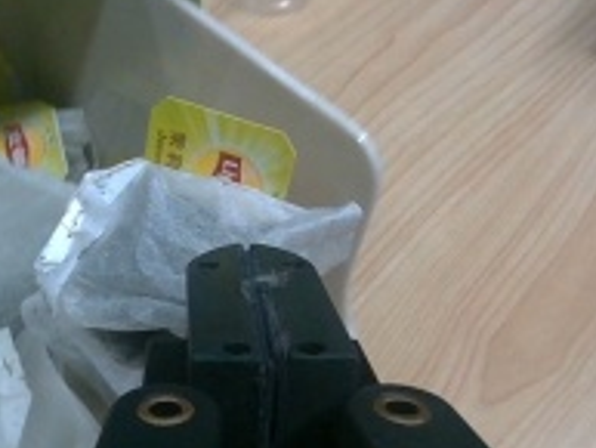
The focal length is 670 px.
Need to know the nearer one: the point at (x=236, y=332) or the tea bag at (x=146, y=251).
The point at (x=236, y=332).
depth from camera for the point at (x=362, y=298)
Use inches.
Approximately 9.8in.
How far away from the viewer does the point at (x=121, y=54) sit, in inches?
Approximately 6.5in.
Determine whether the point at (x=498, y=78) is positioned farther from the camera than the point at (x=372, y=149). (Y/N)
Y.
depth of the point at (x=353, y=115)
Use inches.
Approximately 12.2in.
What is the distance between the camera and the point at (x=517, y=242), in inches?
Approximately 10.9in.
